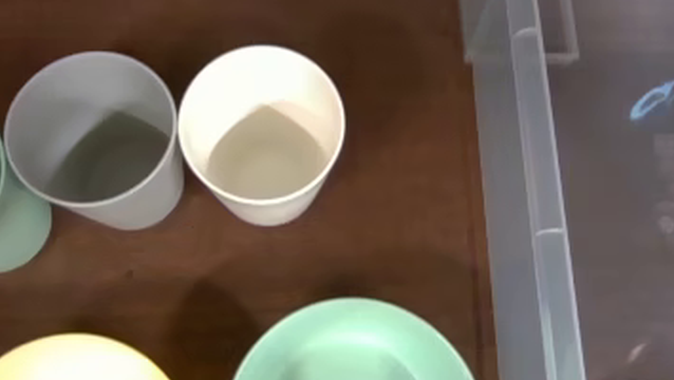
**Question:** is the spot at (450,175) closer than 26 in to the camera
Return a boolean.
**Answer:** true

**Question:** Depth reading at the spot at (287,208)? Round it.
**Answer:** The camera is 12 in from the spot at (287,208).

**Question:** The spot at (50,94) is how far from the camera? Round it.
**Answer:** 12 in.

**Question:** Compute the depth of the spot at (509,314) in camera coordinates. Round it.
**Answer:** Around 12 in.

**Question:** Distance of the spot at (205,40) from the lens? Round it.
**Answer:** Maybe 15 in.

**Question:** The spot at (439,170) is how far from the camera? Round it.
**Answer:** About 15 in from the camera.

**Question:** What is the distance between the camera and the spot at (371,375)? Round it.
**Answer:** Approximately 13 in.

